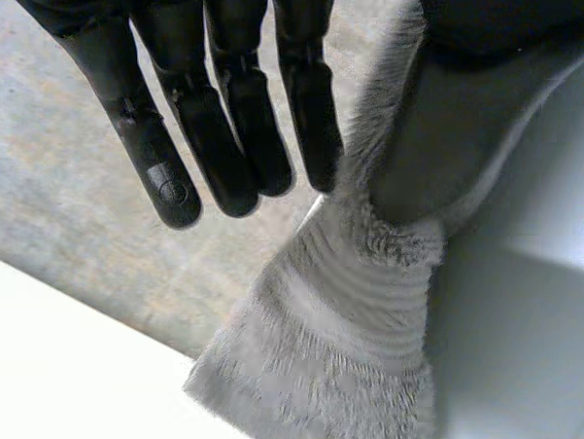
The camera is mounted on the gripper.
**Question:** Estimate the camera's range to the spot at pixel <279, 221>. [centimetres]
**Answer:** Maybe 65.4 centimeters.

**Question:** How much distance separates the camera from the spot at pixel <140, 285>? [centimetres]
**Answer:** It's roughly 62.4 centimeters from the lens.

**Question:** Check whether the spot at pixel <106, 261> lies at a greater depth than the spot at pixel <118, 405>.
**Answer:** yep

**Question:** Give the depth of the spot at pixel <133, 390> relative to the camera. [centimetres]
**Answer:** Depth: 47.6 centimeters.

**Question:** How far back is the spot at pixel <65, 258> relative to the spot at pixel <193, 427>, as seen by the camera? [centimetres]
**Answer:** 12.9 centimeters more distance.

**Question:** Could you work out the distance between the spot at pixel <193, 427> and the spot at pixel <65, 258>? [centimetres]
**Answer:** That's roughly 33.4 centimeters.

